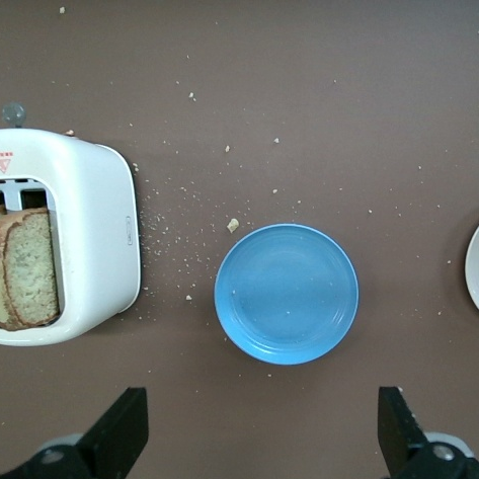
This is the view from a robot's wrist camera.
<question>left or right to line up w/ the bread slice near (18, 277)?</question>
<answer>left</answer>
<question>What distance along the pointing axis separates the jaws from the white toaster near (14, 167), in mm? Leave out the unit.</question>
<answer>227</answer>
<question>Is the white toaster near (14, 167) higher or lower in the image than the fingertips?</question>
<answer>higher</answer>
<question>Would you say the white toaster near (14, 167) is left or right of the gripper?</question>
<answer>left</answer>
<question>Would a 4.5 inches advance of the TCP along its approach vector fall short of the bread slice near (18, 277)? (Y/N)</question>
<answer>Y</answer>
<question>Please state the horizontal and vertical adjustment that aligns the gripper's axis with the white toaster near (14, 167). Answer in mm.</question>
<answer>left: 258 and up: 121</answer>
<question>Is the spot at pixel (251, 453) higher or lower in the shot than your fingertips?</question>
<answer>lower</answer>
